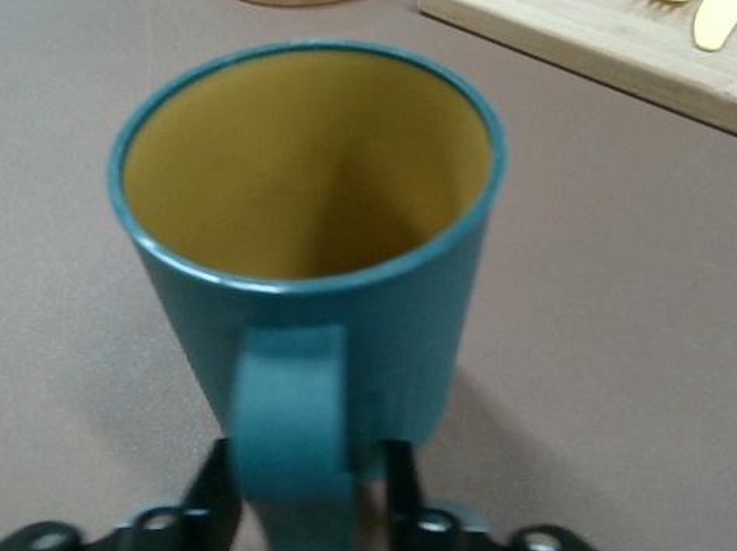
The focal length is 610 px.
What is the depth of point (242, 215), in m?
0.170
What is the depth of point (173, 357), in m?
0.208
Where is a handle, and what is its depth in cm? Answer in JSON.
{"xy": [289, 456], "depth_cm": 9.3}
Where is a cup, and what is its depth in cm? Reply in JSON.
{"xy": [303, 187], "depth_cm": 17.7}
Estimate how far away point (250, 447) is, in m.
0.093
